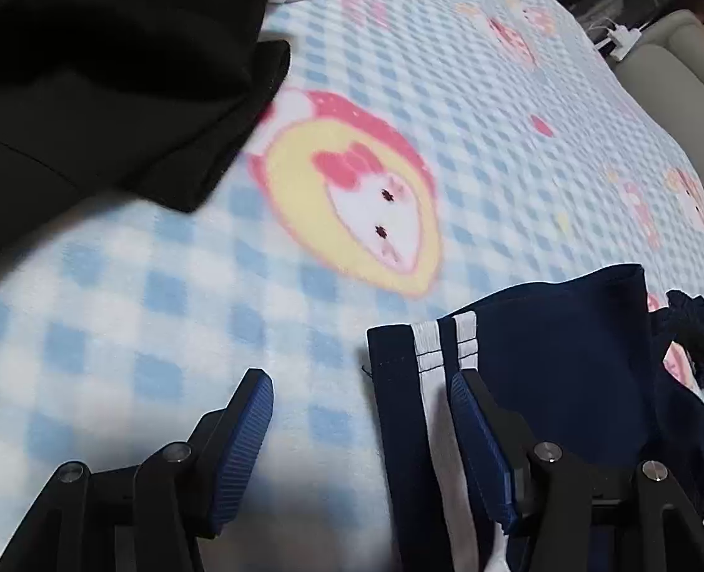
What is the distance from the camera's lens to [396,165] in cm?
20.7

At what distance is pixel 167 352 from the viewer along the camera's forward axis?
102 mm

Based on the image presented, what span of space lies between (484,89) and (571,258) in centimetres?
20.2

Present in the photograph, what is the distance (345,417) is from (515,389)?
0.075 meters

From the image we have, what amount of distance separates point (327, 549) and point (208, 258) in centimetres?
10.3

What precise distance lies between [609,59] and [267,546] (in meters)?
1.672

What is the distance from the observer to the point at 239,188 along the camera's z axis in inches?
5.99

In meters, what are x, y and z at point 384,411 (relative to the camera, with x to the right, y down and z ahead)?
(0.011, 0.042, 0.124)

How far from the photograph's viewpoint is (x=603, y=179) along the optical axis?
0.415m

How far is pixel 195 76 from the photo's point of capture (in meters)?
0.130

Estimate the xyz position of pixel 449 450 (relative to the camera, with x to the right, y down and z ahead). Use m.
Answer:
(0.033, 0.056, 0.120)

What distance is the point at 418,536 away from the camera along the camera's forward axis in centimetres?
10.6

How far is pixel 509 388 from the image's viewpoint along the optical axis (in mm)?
147

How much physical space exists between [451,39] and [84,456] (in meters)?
0.501

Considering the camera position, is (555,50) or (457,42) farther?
(555,50)

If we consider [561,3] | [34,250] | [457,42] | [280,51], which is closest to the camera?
[34,250]

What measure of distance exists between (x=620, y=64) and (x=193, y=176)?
1570 millimetres

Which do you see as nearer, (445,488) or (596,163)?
(445,488)

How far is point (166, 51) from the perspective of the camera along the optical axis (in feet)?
0.373

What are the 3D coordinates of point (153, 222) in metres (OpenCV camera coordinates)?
(-0.071, -0.022, 0.123)

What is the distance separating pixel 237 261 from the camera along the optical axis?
133mm

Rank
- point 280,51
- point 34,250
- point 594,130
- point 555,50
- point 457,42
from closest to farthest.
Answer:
point 34,250, point 280,51, point 457,42, point 594,130, point 555,50

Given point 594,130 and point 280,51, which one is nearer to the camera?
point 280,51
